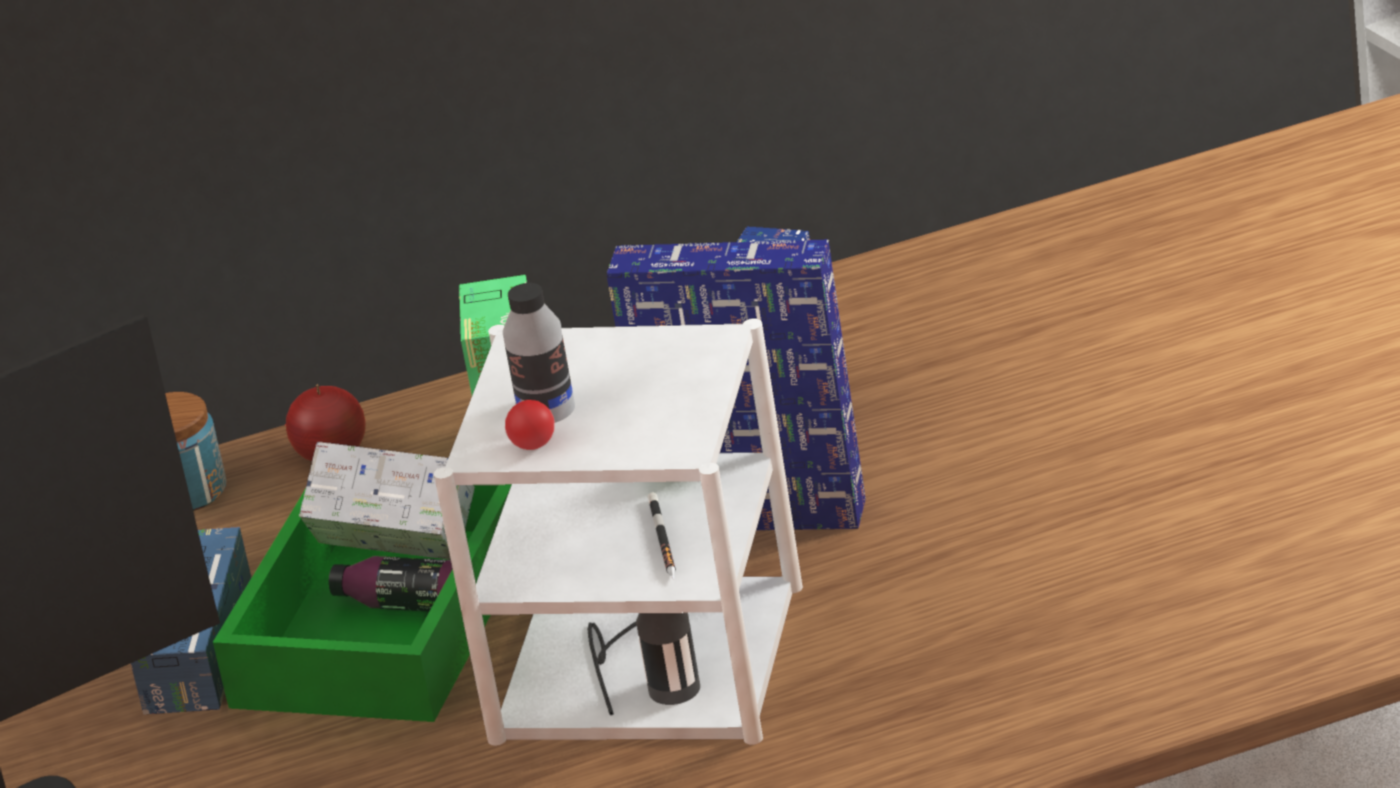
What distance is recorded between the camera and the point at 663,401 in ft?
13.268

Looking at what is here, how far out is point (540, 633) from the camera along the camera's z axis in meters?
4.257

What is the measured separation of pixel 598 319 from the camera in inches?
198.47

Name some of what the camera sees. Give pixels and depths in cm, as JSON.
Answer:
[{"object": "pen", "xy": [661, 534], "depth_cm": 410.4}]

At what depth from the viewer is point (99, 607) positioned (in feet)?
13.233

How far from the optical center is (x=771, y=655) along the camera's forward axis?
13.725 feet

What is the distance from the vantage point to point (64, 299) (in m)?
4.820

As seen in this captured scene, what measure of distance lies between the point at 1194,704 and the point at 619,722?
0.505 m

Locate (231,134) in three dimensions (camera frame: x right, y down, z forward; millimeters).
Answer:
(-480, -266, 4790)

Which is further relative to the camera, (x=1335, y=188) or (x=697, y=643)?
(x=1335, y=188)

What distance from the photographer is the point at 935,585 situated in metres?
4.257

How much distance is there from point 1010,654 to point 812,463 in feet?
0.952

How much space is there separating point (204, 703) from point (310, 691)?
0.107 meters

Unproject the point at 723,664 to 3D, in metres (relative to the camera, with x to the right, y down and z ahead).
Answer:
(0.021, 0.242, 4.178)

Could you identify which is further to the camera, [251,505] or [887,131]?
[887,131]

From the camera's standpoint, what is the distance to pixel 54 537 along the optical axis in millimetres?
3979

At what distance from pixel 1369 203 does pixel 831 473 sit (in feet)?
2.380

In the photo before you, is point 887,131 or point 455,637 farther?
point 887,131
